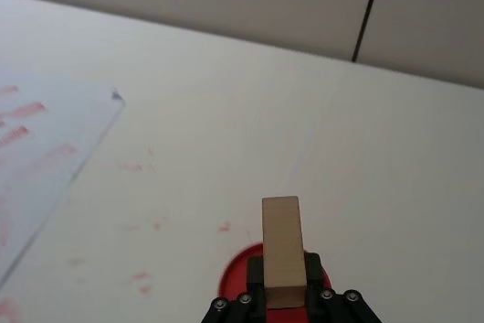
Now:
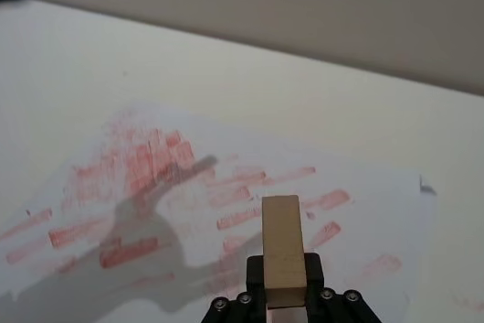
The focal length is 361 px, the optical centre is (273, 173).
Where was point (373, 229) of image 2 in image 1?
[62, 128]
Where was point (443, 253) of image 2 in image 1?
[119, 139]
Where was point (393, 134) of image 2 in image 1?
[103, 59]
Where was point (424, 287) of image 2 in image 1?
[93, 164]
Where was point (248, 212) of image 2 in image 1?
out of view
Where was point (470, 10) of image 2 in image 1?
out of view
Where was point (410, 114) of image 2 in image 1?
[123, 45]
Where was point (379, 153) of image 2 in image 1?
[86, 74]
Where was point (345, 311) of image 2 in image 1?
on the gripper
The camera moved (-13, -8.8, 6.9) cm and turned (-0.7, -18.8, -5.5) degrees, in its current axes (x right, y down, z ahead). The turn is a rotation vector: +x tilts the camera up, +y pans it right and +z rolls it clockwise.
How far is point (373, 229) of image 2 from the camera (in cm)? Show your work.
Match in image 1: (62, 128)
Lens distortion: small
Corrected for the turn = (62, 128) rotated by (0.7, 18.8, 5.5) degrees = (204, 117)
Shift in x = 204 - 373 = -169 px
Pixels from centre = 204 - 273 = -69 px
Depth = (focal length × move right - pixels from centre × move ahead) / shift = (361 × (-13) - (-69) × 6.9) / (-169) = (-4693 - (-476.1)) / (-169) = -4216.9 / (-169) = 25.0 cm
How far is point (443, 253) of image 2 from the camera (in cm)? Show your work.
Match in image 1: (119, 139)
Lens distortion: small
Corrected for the turn = (119, 139) rotated by (0.7, 18.8, 5.5) degrees = (249, 129)
Shift in x = 249 - 443 = -194 px
Pixels from centre = 249 - 273 = -24 px
Depth = (focal length × move right - pixels from centre × move ahead) / shift = (361 × (-13) - (-24) × 6.9) / (-194) = (-4693 - (-165.6)) / (-194) = -4527.4 / (-194) = 23.3 cm
